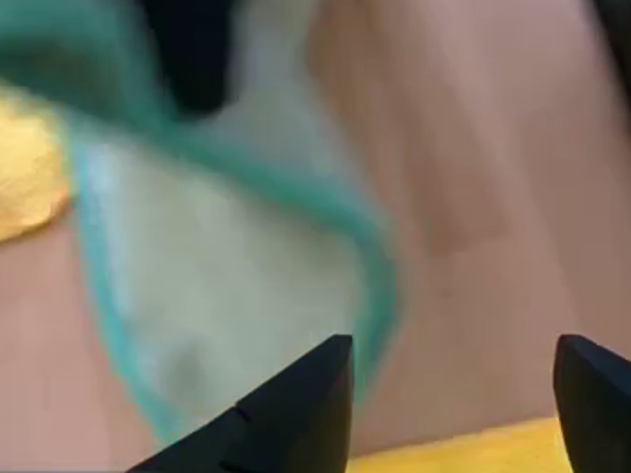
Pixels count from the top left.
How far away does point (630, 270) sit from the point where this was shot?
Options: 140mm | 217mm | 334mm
217mm

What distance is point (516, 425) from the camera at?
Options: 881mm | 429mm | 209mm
209mm

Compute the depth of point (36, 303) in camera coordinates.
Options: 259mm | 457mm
259mm

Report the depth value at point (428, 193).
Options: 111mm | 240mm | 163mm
240mm

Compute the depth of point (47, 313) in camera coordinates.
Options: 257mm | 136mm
257mm

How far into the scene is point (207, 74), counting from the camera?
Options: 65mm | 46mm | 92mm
92mm

